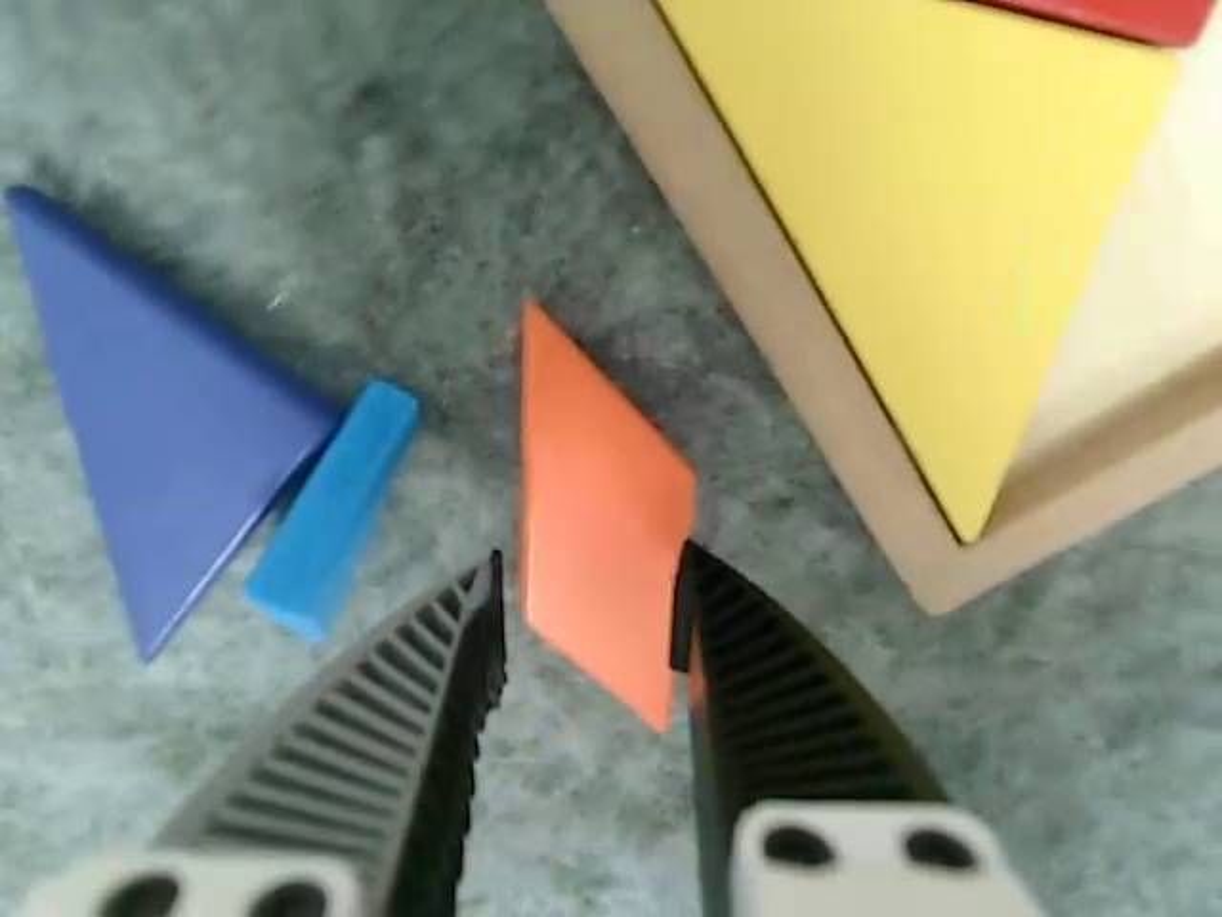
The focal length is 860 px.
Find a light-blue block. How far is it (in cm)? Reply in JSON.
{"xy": [333, 505], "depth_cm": 11.9}
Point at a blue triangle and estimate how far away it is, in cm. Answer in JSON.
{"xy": [153, 411], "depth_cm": 11.7}
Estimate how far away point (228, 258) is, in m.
0.119
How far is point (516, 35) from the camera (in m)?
0.109
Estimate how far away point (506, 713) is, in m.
0.155
